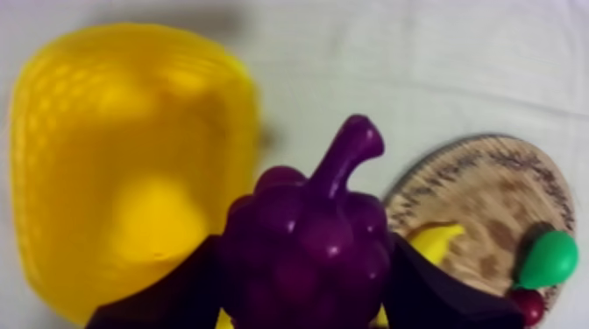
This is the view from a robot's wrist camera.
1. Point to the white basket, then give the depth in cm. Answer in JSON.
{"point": null, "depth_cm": null}
